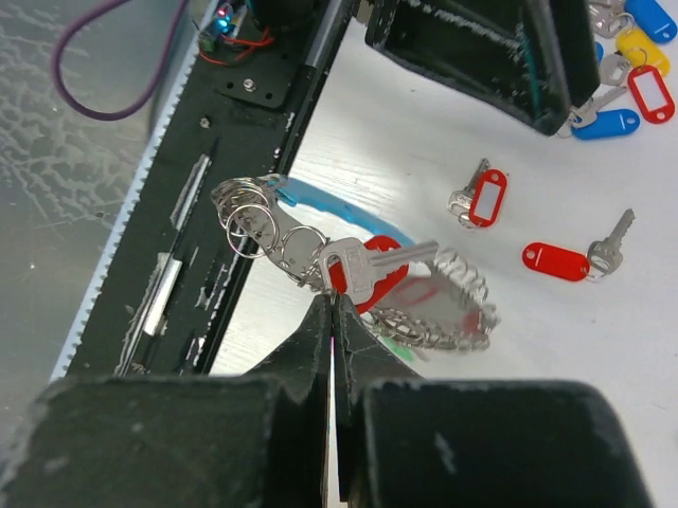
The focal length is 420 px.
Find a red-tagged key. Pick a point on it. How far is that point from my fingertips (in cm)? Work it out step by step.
Where the fingertips would meet: pixel (333, 302), depth ≈ 14.9 cm
Red-tagged key: pixel (568, 265), depth ≈ 31.1 cm
Ahead = object depth - fingertip depth = 31.1 - 14.9 = 16.2 cm
Right of the fingertips ≈ 17.6 cm
Down from the fingertips ≈ -0.9 cm
Total distance = √(ahead² + right² + down²) = √(16.2² + 17.6² + (-0.9)²) = 23.9 cm
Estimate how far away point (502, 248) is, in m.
0.325
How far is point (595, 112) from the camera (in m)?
0.323
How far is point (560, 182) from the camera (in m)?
0.324
